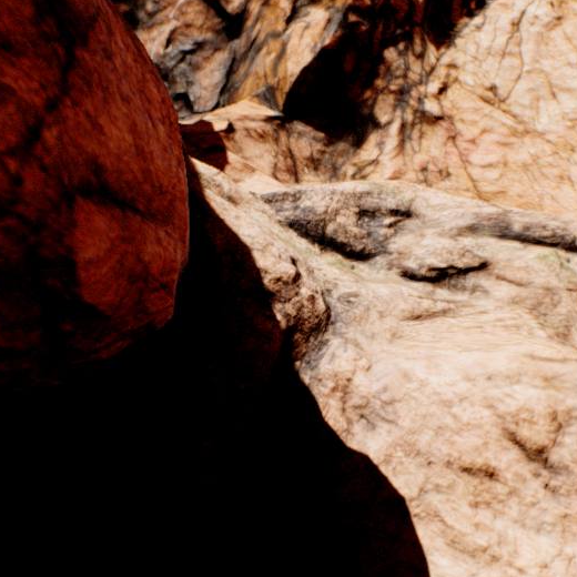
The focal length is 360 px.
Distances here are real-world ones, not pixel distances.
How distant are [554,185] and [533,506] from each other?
472 inches

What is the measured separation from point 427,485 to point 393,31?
1432 cm

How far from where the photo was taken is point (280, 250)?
5223 millimetres

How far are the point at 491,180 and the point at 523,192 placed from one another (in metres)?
1.06

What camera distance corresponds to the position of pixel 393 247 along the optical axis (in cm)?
570

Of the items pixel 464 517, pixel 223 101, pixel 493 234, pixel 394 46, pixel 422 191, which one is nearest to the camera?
pixel 464 517

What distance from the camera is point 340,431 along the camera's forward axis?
4127 millimetres

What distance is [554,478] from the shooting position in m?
2.82

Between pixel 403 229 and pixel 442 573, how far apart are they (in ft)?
15.0

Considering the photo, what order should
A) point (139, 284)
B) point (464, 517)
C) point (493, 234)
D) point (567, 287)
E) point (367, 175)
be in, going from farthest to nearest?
point (367, 175)
point (493, 234)
point (567, 287)
point (464, 517)
point (139, 284)

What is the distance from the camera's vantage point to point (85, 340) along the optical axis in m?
2.59

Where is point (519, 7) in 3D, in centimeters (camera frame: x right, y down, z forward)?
(934, -1123, 1474)

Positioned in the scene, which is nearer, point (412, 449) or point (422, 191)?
point (412, 449)

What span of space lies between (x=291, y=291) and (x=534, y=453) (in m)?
3.14

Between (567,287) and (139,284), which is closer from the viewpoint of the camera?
(139,284)

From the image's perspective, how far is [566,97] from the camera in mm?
13558

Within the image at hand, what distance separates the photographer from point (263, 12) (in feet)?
43.1

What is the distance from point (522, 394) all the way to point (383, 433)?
1.44 meters

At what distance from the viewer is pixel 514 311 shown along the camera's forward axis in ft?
13.8

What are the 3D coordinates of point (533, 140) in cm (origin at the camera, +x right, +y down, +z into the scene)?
(873, -522, 1266)

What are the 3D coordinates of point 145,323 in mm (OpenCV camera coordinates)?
(-1182, 306, 3011)

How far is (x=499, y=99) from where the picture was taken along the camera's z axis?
13334mm
